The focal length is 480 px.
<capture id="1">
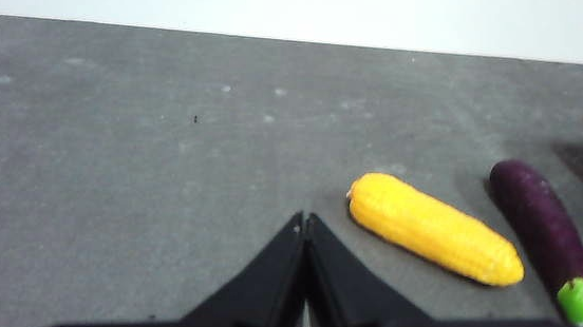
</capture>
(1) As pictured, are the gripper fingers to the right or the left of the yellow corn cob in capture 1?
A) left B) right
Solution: A) left
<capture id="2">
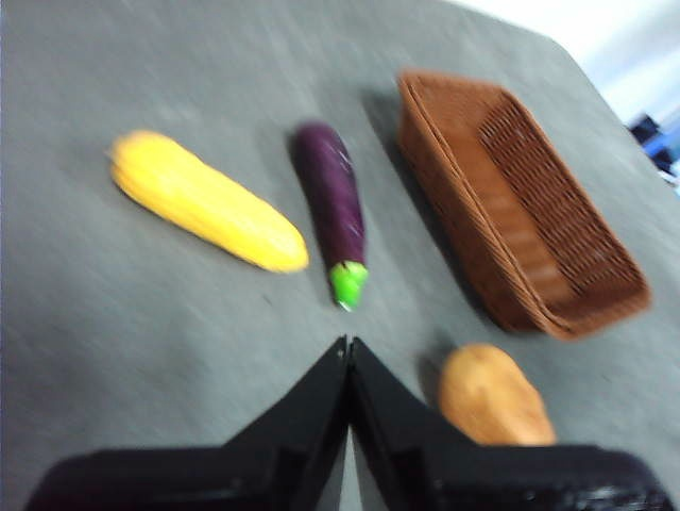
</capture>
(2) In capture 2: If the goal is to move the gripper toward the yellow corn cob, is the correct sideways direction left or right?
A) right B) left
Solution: B) left
